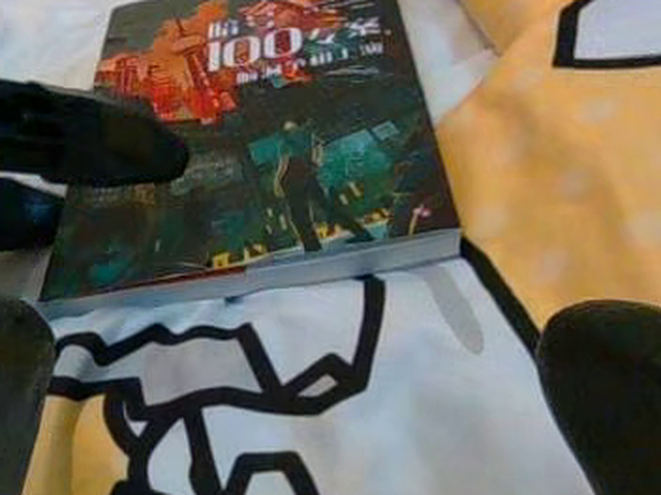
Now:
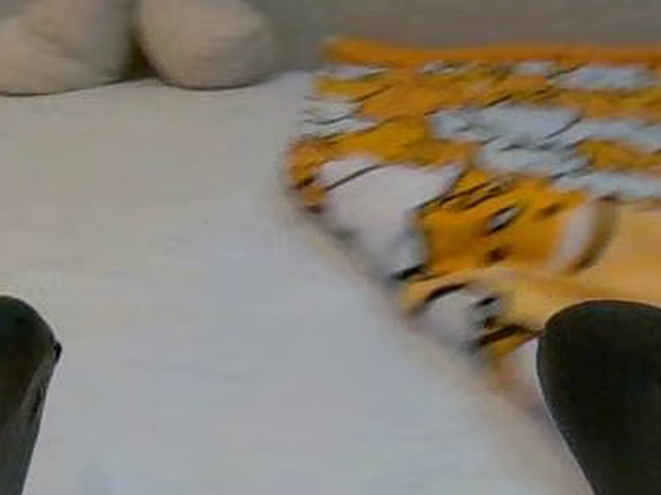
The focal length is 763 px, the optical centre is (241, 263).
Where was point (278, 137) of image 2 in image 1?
out of view
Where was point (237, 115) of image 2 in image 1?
out of view
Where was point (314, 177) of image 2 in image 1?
out of view
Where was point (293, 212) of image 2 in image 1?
out of view
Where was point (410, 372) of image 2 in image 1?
out of view
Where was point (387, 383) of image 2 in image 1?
out of view
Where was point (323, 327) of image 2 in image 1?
out of view
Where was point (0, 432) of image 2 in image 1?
on the gripper
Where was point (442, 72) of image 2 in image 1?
out of view
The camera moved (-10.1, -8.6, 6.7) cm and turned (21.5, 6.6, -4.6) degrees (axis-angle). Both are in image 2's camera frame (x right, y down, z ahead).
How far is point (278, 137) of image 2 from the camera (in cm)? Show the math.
Same point in image 1: out of view, so can't triangulate
Depth ≈ 85.2 cm
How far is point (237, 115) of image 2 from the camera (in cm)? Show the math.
Same point in image 1: out of view, so can't triangulate
Depth ≈ 94.6 cm
